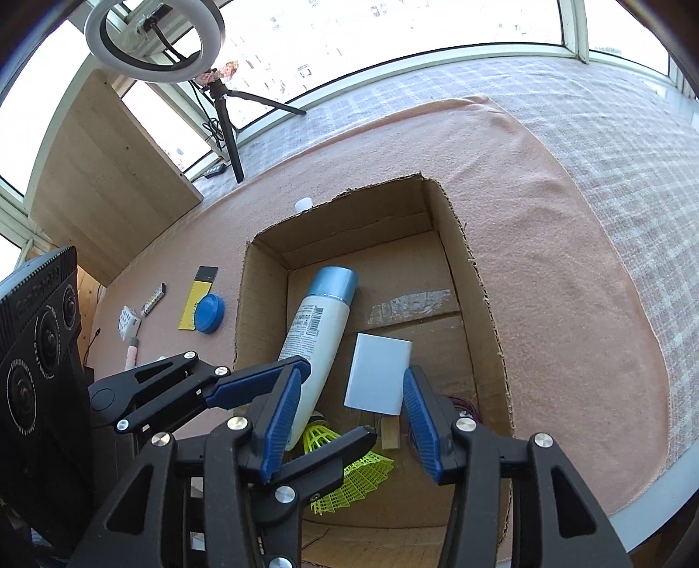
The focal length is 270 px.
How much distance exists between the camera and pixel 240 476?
58mm

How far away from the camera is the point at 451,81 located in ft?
1.034

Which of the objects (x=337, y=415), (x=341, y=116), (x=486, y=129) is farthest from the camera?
(x=341, y=116)

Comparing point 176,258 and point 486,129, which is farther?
point 176,258

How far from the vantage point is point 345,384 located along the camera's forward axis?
204 millimetres

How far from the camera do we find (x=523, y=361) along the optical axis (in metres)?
0.163

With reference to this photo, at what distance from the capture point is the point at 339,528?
0.527 feet

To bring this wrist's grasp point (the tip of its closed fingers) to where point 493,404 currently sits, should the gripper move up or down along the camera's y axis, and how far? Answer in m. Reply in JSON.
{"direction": "down", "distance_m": 0.019}

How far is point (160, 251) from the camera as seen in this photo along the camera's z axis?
458 mm

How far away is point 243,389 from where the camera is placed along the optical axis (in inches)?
4.97

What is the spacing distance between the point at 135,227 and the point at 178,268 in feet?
0.822

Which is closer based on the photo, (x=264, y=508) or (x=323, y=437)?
(x=264, y=508)

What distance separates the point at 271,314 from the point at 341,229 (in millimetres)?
95

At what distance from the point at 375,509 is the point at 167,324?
377 mm

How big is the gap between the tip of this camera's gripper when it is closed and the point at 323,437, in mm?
65

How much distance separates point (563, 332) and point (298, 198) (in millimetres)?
317

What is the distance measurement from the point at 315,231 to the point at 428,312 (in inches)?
4.52

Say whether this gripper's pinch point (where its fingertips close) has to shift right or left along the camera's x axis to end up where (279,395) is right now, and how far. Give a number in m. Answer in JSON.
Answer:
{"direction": "left", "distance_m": 0.027}

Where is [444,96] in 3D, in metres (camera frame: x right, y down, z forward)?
(0.144, -0.319, 0.305)

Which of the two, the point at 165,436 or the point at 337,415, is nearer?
the point at 165,436

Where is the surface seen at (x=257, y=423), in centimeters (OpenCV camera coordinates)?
(-3.0, 3.8, 7.7)

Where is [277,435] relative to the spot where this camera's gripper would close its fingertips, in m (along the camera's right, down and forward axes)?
(-0.025, 0.006, -0.051)

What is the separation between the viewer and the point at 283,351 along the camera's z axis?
7.64 inches

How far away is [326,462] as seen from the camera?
0.293ft

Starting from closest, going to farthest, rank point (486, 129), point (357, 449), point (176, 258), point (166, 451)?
1. point (166, 451)
2. point (357, 449)
3. point (486, 129)
4. point (176, 258)

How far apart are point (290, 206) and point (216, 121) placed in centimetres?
29.6

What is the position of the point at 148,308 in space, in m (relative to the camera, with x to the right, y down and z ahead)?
(-0.359, 0.007, 0.381)
